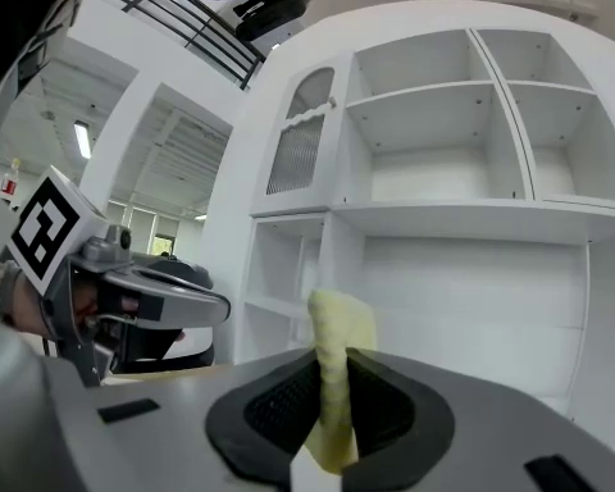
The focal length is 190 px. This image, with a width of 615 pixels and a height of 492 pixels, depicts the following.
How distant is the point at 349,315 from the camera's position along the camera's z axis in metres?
0.101

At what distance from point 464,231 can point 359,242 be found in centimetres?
29.5

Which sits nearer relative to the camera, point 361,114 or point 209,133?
point 361,114

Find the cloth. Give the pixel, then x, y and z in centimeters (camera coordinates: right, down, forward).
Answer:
(340, 318), at (1.7, 3.8, 9.7)

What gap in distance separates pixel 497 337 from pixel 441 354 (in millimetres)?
166

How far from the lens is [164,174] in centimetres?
318.9

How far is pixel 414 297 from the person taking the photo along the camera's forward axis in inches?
19.89

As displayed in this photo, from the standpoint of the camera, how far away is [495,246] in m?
0.385

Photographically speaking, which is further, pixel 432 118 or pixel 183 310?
pixel 432 118

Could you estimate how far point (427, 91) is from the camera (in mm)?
345

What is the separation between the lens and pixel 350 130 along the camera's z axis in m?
0.496

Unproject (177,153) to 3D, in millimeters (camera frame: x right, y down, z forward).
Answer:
(-1926, -1353, 2494)

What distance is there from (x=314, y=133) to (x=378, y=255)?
1.380 ft

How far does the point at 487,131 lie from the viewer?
0.357 meters

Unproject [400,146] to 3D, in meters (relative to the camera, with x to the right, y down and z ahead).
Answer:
(0.305, -0.344, 0.572)

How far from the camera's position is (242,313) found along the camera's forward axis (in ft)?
1.849

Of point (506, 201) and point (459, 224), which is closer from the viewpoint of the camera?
point (506, 201)

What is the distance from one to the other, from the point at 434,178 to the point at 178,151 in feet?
10.502
